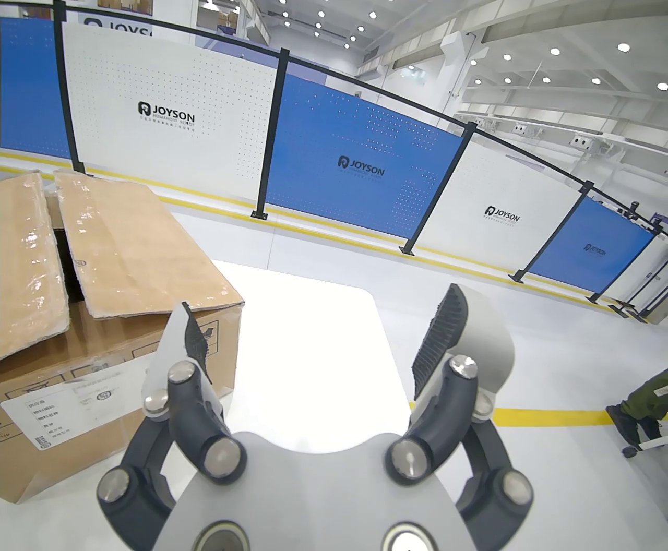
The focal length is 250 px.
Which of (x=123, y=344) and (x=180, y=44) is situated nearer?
(x=123, y=344)

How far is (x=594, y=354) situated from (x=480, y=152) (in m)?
1.84

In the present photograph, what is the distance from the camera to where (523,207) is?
7.446 ft

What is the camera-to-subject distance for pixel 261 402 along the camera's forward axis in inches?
13.46

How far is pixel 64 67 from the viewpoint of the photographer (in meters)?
1.47

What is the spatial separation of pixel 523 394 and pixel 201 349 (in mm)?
1808

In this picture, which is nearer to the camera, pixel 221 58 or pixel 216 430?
pixel 216 430

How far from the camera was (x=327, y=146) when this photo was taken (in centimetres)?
191.1

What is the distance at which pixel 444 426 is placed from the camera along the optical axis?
6.7 centimetres

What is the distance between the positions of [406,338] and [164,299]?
1.40 meters

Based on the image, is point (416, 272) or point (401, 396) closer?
point (401, 396)

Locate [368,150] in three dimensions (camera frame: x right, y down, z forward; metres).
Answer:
(0.306, -0.944, 1.939)

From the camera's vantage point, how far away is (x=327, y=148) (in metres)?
1.92

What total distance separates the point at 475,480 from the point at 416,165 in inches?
88.96

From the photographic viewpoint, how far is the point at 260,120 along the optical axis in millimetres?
1773

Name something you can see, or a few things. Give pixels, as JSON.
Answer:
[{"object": "box", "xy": [78, 292]}]

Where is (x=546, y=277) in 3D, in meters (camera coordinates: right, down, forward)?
(2.407, 0.049, 2.723)

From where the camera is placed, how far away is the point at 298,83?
166.6 centimetres
